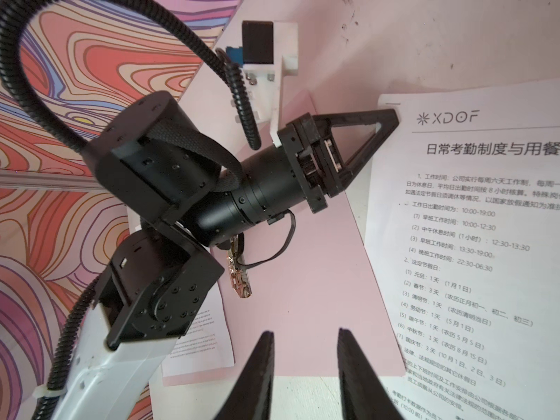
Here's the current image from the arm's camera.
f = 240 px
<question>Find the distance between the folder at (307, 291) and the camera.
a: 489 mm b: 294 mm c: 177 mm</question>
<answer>b</answer>
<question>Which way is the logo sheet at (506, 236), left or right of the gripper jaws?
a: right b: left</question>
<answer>a</answer>
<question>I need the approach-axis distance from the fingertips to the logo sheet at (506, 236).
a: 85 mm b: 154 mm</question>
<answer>a</answer>
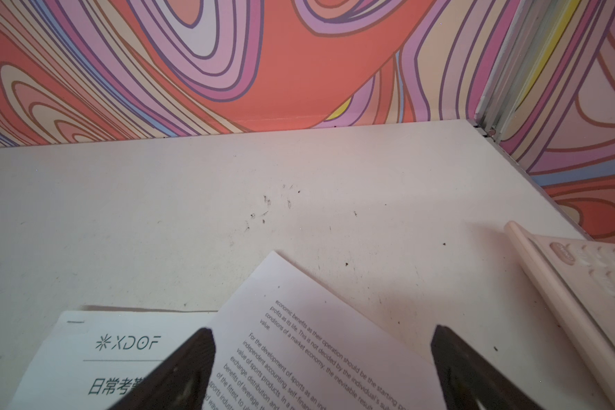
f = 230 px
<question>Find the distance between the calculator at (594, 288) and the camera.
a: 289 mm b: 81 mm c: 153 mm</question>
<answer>c</answer>
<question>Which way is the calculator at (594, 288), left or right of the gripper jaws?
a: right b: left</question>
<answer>a</answer>
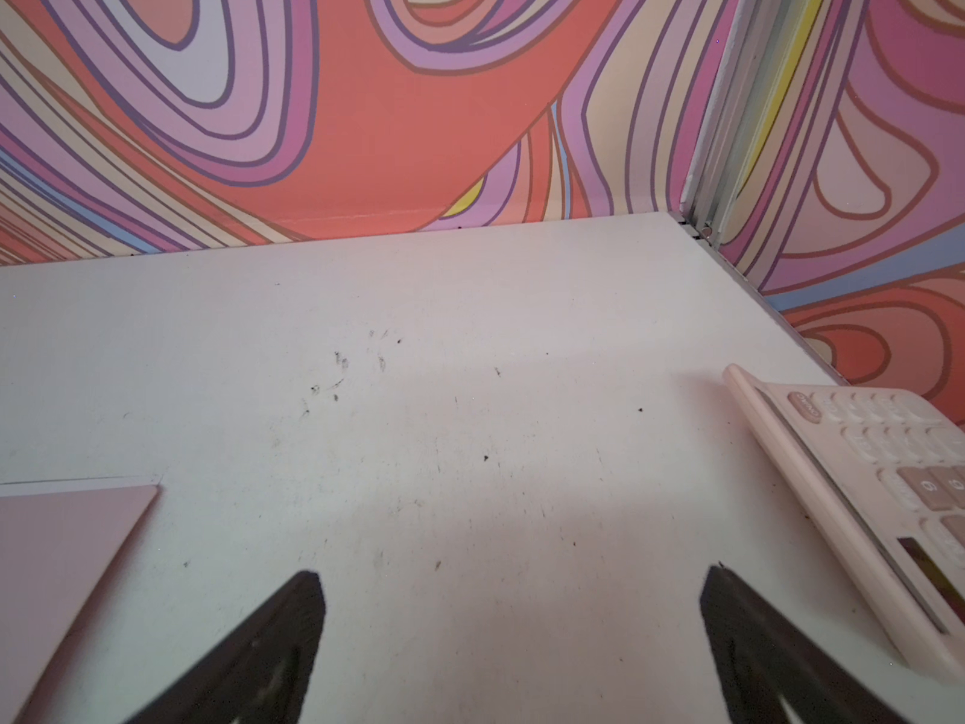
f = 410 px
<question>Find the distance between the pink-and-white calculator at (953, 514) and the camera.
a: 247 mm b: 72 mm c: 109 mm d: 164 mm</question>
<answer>d</answer>
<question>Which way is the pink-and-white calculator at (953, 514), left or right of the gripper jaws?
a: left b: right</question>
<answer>b</answer>
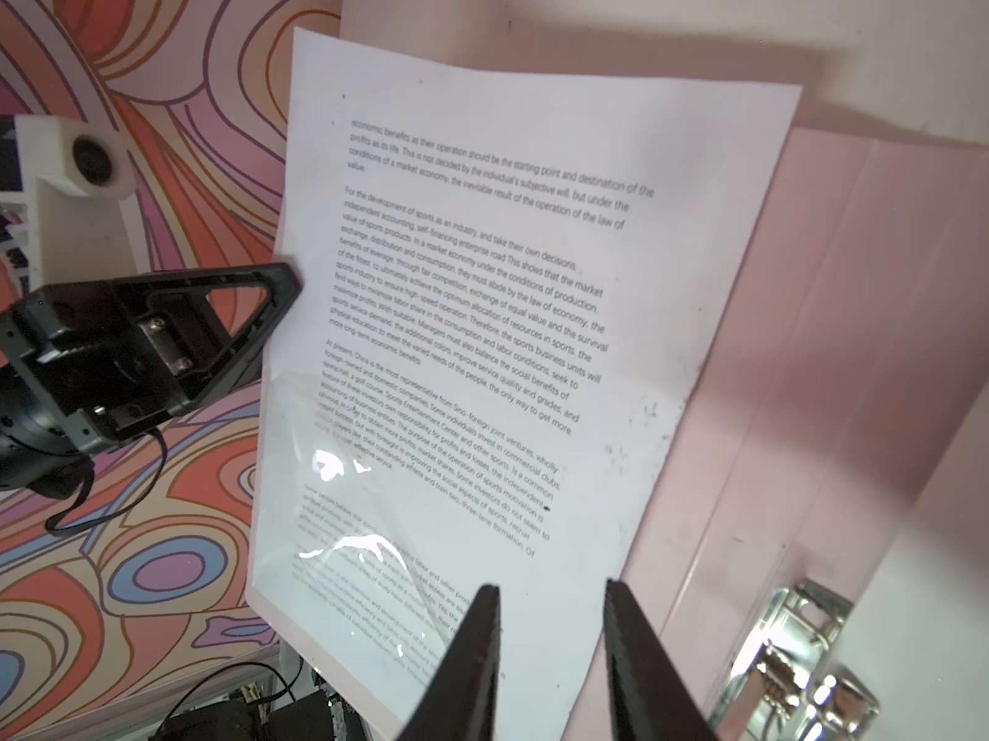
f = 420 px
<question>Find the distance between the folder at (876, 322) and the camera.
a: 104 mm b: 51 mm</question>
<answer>a</answer>
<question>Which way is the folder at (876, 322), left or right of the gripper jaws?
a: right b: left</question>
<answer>a</answer>
